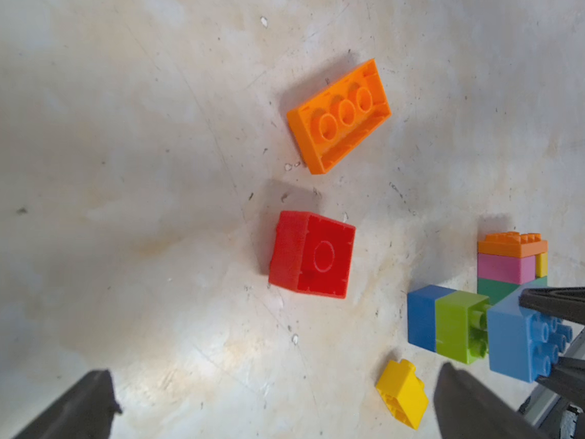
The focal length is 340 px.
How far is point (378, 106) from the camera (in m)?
0.189
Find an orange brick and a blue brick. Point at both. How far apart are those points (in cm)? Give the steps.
Orange brick: at (345, 111), depth ≈ 17.8 cm
Blue brick: at (529, 337), depth ≈ 17.2 cm
Difference in the image plane ≈ 14.0 cm
Depth difference = 17.8 − 17.2 = 0.6 cm
Straight-line distance = √(difference in the image plane² + depth difference²) = √(14.0² + 0.6²) = 14.0 cm
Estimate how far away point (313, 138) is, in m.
0.163
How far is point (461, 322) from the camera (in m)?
0.197
